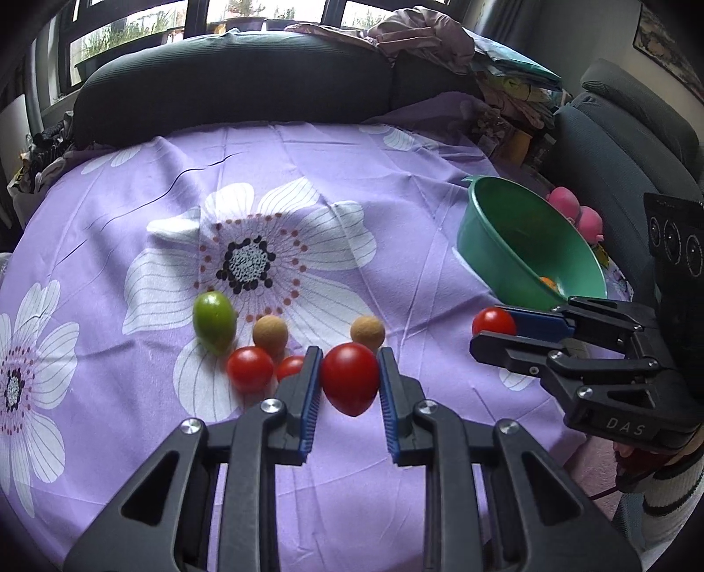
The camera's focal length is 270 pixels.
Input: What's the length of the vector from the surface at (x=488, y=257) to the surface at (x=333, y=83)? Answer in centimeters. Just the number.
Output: 49.4
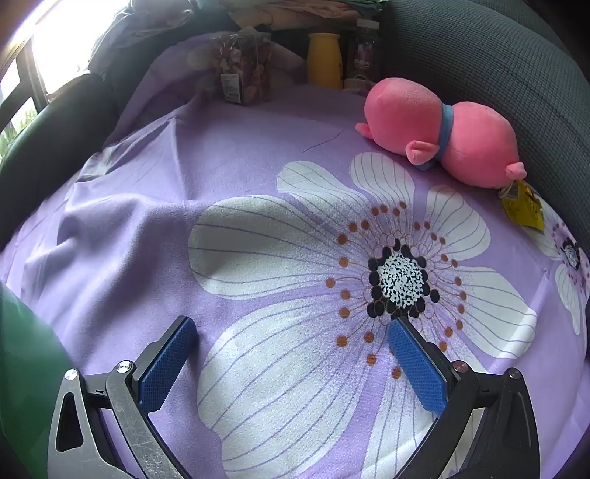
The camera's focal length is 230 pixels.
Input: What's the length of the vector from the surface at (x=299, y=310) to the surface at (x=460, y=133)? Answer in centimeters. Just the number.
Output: 20.0
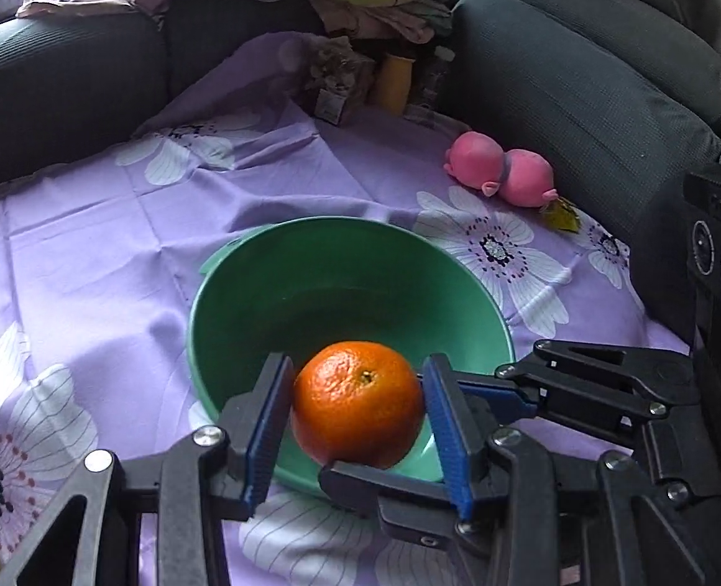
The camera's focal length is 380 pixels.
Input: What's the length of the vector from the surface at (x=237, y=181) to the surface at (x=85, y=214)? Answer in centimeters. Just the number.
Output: 18.1
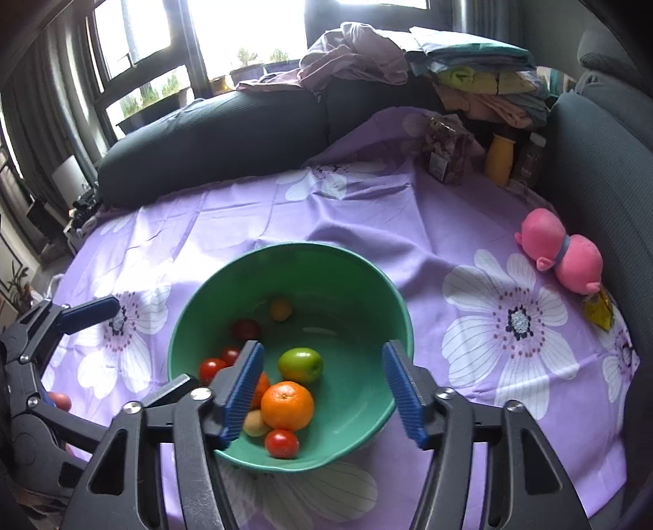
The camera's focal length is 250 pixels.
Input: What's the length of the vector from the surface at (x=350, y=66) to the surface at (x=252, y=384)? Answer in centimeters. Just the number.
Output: 60.9
